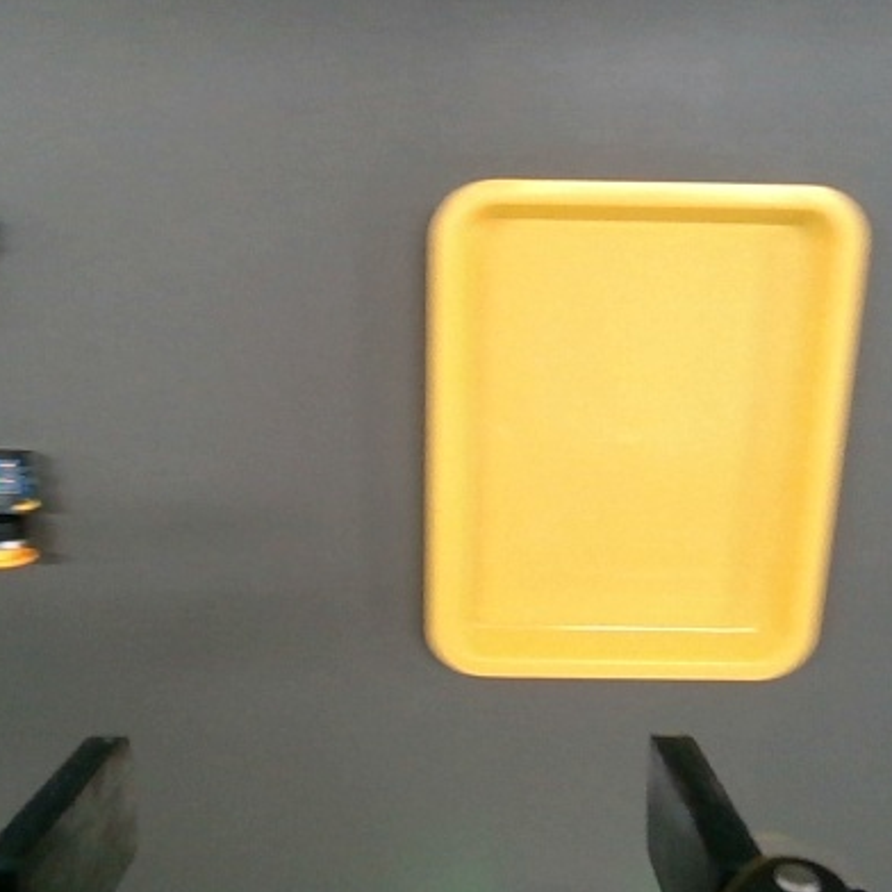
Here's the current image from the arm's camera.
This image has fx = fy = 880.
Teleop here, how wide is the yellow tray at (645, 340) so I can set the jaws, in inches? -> 10.7 in
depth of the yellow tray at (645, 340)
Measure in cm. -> 58.0 cm
